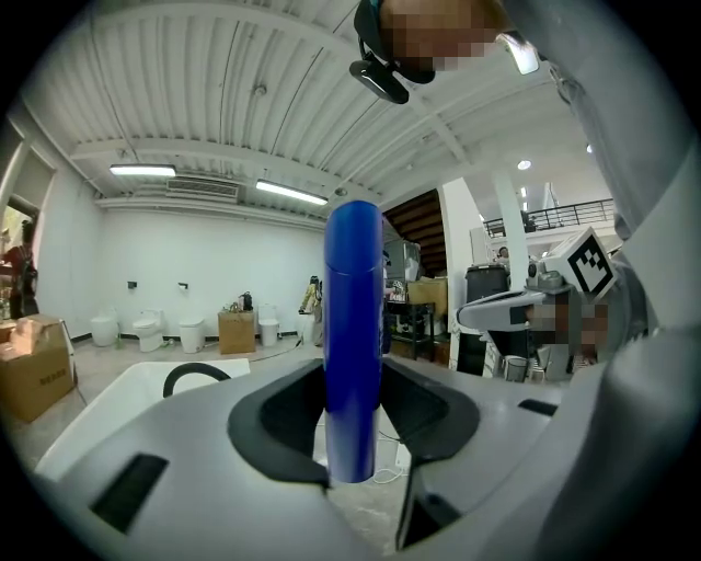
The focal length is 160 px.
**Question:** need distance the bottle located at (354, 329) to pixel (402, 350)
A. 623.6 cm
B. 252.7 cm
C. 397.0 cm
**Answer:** B

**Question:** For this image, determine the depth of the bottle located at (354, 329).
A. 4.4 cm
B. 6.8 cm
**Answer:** B

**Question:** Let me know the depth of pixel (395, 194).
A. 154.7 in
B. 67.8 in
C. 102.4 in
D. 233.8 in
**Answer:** C

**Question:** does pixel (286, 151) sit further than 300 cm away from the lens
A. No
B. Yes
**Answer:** A

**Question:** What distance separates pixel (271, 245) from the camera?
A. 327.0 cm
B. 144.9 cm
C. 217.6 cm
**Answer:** A

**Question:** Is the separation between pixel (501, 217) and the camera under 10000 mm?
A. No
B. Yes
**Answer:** B

